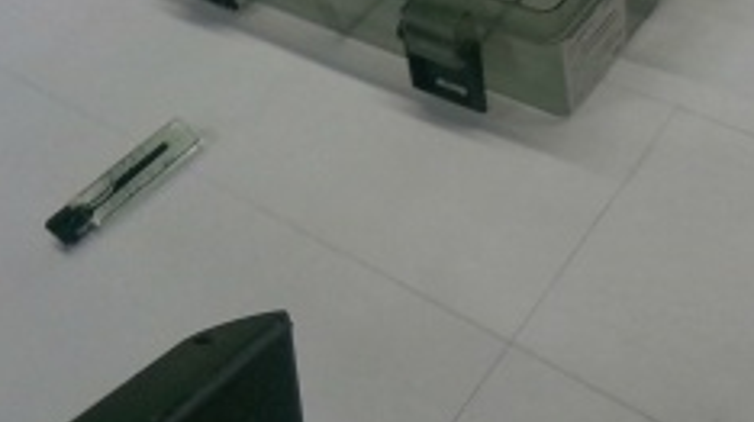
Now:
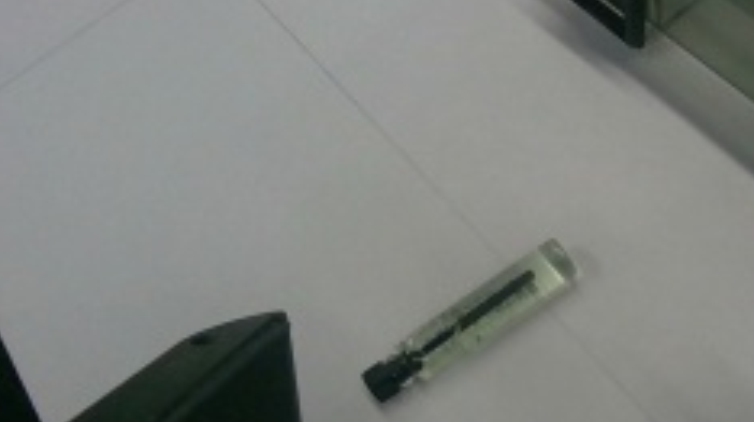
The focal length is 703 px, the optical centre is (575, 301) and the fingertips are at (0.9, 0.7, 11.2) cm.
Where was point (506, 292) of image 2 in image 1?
[148, 159]
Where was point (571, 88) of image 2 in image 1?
[195, 45]
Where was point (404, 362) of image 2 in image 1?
[75, 209]
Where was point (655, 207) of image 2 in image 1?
[254, 95]
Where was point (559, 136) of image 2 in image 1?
[187, 73]
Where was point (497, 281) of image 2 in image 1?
[138, 152]
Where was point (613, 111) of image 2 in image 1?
[224, 50]
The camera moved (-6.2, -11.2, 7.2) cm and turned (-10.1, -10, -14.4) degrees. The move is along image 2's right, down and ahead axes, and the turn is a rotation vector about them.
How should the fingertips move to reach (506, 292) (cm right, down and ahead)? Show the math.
Same point in image 1: (148, 159)
Lens distortion: small
With the camera's turn undone = (148, 159) rotated by (10.1, 10, 14.4) degrees = (341, -45)
Shift in y = -45 - 292 = -337 px
Pixels from centre = -45 - 301 = -346 px
Depth = (focal length * move down - pixels from centre * move ahead) / shift = (703 * (-11.2) - (-346) * 7.2) / (-337) = (-7873.6 - (-2491.2)) / (-337) = -5382.4 / (-337) = 16.0 cm
Right of the camera = (x - centre x) * depth / focal length = (506 - 575) * 16.0 / 703 = -1.6 cm
Down from the camera = (y - centre y) * depth / focal length = (292 - 301) * 16.0 / 703 = -0.2 cm
From the fingertips = (right, down, depth) - fingertips = (-1.6, -0.2, 16.0) - (0.9, 0.7, 11.2) = (-2.5, -0.9, 4.8) cm
Between the fingers? no
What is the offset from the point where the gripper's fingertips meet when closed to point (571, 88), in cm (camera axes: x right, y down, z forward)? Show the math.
Same point in image 1: (195, 45)
Lens distortion: small
With the camera's turn undone = (195, 45) rotated by (10.1, 10, 14.4) degrees = (404, -158)
Shift in y = -158 - 88 = -246 px
Pixels from centre = -158 - 301 = -459 px
Depth = (focal length * move down - pixels from centre * move ahead) / shift = (703 * (-11.2) - (-459) * 7.2) / (-246) = (-7873.6 - (-3304.8)) / (-246) = -4568.8 / (-246) = 18.6 cm
Right of the camera = (x - centre x) * depth / focal length = (571 - 575) * 18.6 / 703 = -0.1 cm
Down from the camera = (y - centre y) * depth / focal length = (88 - 301) * 18.6 / 703 = -5.6 cm
From the fingertips = (right, down, depth) - fingertips = (-0.1, -5.6, 18.6) - (0.9, 0.7, 11.2) = (-1.0, -6.3, 7.4) cm
Between the fingers? no
